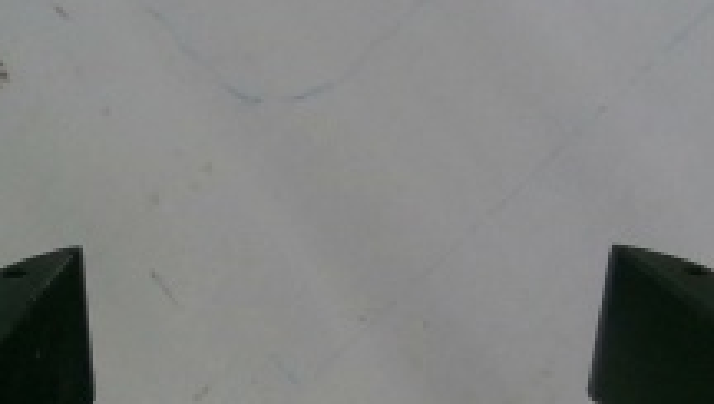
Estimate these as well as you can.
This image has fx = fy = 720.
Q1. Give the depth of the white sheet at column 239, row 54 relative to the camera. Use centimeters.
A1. Approx. 25.9 cm

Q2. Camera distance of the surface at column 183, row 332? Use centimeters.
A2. Approx. 24.6 cm

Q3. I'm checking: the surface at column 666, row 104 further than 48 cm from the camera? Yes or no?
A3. No

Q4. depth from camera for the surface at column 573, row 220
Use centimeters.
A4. Approx. 26.1 cm

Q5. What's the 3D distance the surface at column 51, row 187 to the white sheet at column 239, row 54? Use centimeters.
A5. Approx. 8.3 cm

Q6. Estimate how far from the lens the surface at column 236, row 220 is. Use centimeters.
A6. Approx. 25.2 cm

